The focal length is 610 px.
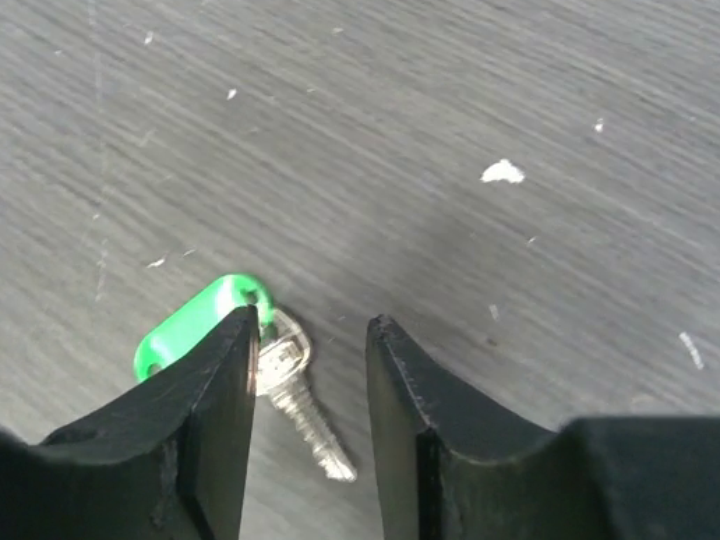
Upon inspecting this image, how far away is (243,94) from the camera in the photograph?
0.18m

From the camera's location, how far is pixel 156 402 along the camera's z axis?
0.09 metres

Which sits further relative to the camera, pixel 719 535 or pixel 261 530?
pixel 261 530

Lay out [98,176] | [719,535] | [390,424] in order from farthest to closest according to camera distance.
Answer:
[98,176]
[390,424]
[719,535]

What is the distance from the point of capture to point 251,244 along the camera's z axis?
0.582 feet

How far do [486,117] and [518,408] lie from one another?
7.9 cm

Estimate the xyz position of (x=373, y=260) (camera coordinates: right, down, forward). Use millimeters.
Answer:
(3, -3, 171)

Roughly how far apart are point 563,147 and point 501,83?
0.02m

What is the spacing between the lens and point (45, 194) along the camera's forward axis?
0.19 meters

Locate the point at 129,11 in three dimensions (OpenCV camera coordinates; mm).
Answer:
(-74, -83, 187)

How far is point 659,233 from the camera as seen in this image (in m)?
0.16

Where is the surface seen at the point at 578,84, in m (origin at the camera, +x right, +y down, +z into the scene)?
(0.058, -0.050, 0.163)

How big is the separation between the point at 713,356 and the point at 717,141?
0.178 feet

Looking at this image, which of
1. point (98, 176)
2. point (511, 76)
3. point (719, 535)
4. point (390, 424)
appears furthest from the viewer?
point (98, 176)

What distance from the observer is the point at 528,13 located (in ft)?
0.54

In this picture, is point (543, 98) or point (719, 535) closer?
point (719, 535)

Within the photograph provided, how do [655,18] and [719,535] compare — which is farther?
[655,18]

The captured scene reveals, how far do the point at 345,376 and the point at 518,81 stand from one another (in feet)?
0.31

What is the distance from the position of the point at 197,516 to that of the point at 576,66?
0.472 ft

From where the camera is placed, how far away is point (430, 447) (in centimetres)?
7.3

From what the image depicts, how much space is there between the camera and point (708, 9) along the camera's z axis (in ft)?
0.52

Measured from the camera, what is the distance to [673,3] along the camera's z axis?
160 mm

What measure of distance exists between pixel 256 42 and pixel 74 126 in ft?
0.22
